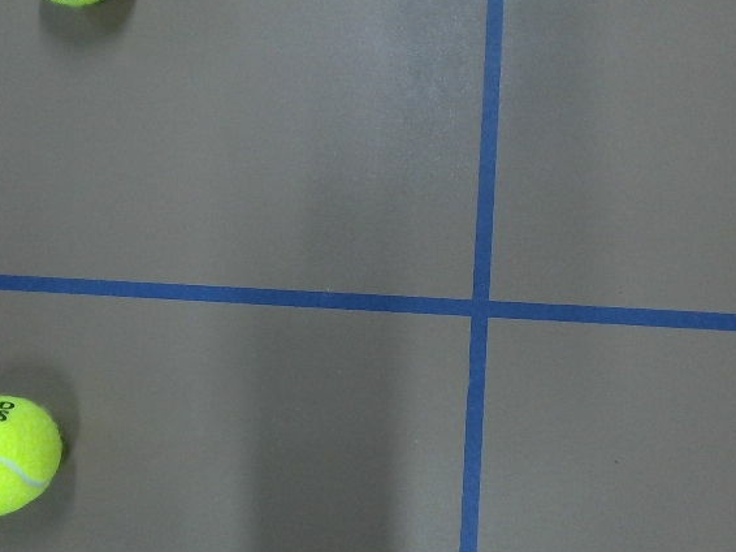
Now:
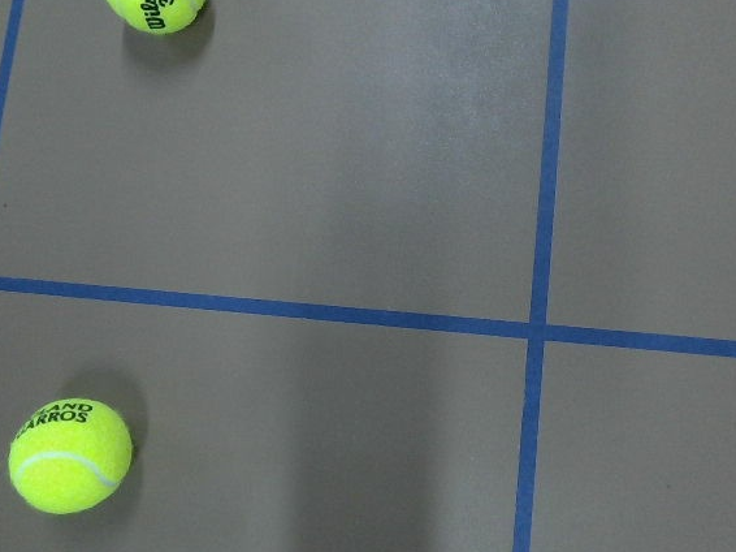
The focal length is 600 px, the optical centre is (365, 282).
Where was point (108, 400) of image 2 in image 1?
[35, 396]
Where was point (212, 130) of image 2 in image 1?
[137, 108]
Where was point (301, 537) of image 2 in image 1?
[244, 530]
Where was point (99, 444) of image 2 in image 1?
[22, 443]
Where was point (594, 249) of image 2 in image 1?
[537, 221]
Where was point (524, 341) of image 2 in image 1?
[468, 319]
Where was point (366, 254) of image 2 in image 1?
[302, 234]
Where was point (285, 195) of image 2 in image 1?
[216, 175]
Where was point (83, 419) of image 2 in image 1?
[4, 418]
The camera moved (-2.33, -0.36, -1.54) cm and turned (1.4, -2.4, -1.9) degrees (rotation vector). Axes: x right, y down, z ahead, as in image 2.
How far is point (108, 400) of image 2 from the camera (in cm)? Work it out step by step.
Same point in image 1: (35, 396)
Lens distortion: small
Without the rotation = (35, 396) rotated by (-1.4, 2.4, 1.9) degrees = (62, 398)
Shift in x = 62 - 108 = -46 px
Pixels from centre = 62 - 365 = -303 px
Depth = (focal length · move right - pixels from centre · move ahead) / shift = (600 · (-2.33) - (-303) · (-1.54)) / (-46) = (-1398 - 466.62) / (-46) = -1864.62 / (-46) = 40.5 cm
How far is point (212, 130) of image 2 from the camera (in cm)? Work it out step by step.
Same point in image 1: (137, 108)
Lens distortion: small
Without the rotation = (137, 108) rotated by (-1.4, 2.4, 1.9) degrees = (172, 119)
Shift in x = 172 - 212 = -40 px
Pixels from centre = 172 - 365 = -193 px
Depth = (focal length · move right - pixels from centre · move ahead) / shift = (600 · (-2.33) - (-193) · (-1.54)) / (-40) = (-1398 - 297.22) / (-40) = -1695.22 / (-40) = 42.4 cm
